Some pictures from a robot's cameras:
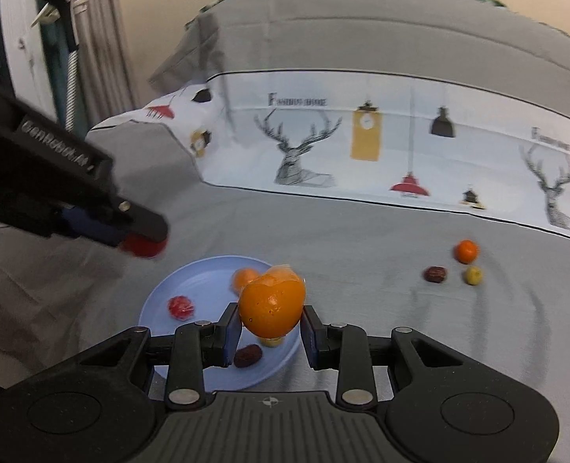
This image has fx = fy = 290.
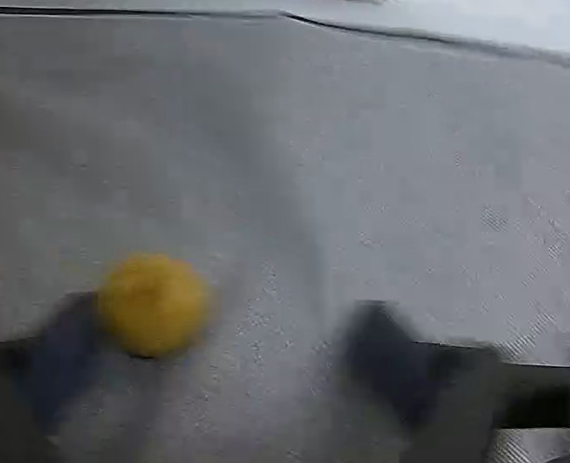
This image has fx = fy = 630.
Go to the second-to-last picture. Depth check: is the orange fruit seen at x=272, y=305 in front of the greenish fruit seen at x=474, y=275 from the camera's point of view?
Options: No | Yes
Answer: Yes
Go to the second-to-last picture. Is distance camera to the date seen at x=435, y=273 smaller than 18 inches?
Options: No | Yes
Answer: Yes
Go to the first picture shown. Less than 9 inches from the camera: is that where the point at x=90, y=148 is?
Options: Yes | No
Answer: Yes
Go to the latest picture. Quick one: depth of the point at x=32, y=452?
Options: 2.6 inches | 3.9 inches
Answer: 2.6 inches
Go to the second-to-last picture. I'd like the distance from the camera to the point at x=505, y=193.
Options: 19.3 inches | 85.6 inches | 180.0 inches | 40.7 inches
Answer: 19.3 inches
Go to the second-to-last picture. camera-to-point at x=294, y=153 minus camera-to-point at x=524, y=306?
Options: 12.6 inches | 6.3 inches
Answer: 12.6 inches
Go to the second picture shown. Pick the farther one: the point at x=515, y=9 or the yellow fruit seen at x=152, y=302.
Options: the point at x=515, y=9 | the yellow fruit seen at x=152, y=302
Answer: the point at x=515, y=9
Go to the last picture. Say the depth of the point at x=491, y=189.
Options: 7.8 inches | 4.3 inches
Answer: 7.8 inches
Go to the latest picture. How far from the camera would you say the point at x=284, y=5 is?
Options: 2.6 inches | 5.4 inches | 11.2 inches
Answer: 11.2 inches
